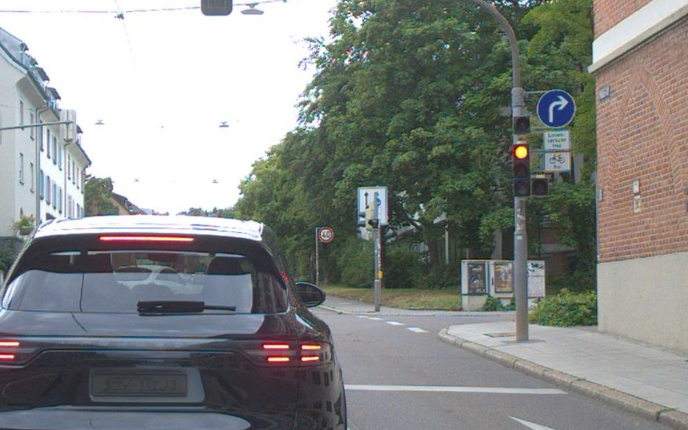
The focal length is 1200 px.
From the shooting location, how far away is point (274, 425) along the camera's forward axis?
211 inches

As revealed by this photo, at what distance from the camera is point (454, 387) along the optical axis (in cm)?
1417

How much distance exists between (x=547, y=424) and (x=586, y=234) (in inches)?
1441

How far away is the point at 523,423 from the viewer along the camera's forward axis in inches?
436

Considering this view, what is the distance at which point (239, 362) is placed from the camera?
5.32 metres

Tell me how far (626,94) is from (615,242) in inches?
89.3

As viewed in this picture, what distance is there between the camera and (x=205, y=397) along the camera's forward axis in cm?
522

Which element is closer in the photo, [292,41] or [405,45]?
[405,45]

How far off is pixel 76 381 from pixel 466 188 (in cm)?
3583

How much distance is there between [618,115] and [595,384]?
22.4 feet

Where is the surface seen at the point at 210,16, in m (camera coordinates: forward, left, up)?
(19.28, 2.16, 3.04)

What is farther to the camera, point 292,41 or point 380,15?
point 292,41

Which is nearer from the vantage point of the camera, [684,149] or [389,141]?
[684,149]

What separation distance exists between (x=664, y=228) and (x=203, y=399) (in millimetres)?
13582

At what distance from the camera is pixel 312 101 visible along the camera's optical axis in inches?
2479

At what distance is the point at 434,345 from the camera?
67.3ft

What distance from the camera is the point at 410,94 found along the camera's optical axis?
44301mm

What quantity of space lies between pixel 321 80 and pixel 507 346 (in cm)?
3634

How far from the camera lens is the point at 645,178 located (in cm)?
1850

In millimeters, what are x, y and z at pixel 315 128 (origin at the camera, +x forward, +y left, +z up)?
(55091, 1327, 3757)

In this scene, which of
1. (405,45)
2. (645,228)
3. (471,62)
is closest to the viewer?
(645,228)

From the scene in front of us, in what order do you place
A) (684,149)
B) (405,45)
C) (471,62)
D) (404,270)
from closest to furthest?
1. (684,149)
2. (405,45)
3. (471,62)
4. (404,270)

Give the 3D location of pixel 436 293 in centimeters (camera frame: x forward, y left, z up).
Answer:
(4385, -329, -271)
